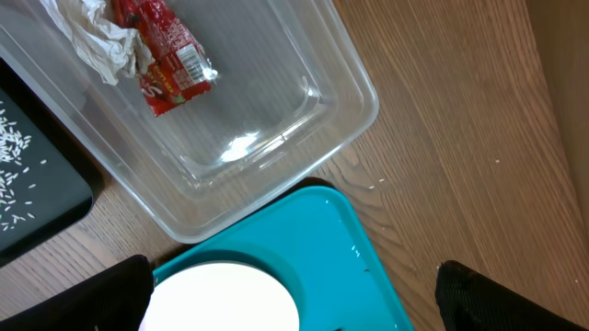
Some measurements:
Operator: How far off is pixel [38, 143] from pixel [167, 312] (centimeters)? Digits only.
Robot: 21.4
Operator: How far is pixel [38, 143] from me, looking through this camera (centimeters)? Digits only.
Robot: 27.3
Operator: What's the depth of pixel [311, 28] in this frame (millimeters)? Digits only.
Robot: 295
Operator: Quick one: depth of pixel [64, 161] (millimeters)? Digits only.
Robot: 282
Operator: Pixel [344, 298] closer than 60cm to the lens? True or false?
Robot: True.
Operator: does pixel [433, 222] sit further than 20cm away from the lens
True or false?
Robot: True.
